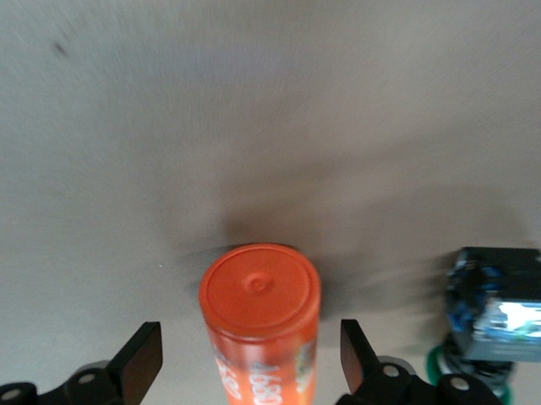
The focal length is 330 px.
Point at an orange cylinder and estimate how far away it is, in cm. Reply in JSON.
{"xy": [259, 320], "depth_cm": 11.2}
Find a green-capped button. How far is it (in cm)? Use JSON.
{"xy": [494, 307], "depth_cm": 12.1}
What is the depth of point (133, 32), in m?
0.093
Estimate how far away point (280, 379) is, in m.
0.120
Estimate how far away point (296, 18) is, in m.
0.090
